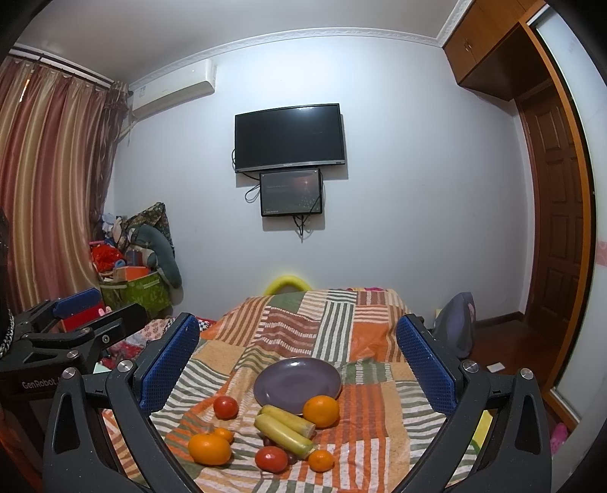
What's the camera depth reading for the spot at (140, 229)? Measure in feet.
4.9
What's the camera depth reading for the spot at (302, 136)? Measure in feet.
4.6
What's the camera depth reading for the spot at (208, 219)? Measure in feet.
5.3
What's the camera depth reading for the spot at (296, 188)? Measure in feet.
4.7
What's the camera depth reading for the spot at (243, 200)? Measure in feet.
5.2
